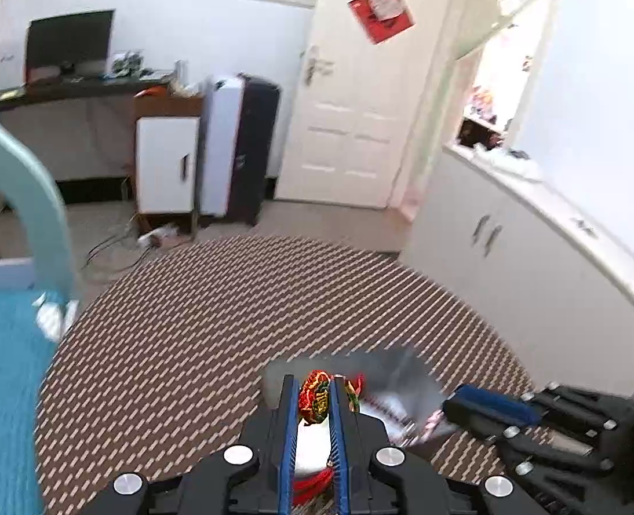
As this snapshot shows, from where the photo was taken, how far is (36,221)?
1.890 feet

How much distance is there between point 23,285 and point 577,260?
1.447 meters

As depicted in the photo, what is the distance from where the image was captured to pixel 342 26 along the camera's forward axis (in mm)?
1772

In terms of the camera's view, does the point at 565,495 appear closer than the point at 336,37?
Yes

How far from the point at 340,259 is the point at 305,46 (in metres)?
1.863

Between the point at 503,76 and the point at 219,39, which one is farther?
the point at 503,76

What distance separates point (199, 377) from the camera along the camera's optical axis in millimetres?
314

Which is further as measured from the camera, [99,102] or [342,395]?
[99,102]

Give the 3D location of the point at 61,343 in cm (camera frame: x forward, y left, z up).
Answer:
(29.6, 26.9, -8.3)

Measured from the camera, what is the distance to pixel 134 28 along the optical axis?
147.5 cm

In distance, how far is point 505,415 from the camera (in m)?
0.180

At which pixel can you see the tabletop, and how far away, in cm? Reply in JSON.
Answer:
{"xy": [174, 364], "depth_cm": 31.9}

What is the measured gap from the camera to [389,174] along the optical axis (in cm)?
247.1

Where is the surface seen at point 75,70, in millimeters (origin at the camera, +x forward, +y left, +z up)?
(1429, 1311, 1082)

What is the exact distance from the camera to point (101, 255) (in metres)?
1.536

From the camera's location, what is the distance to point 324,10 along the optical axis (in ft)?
5.531

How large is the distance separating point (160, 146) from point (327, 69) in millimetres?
1097

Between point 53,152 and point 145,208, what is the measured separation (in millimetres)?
942
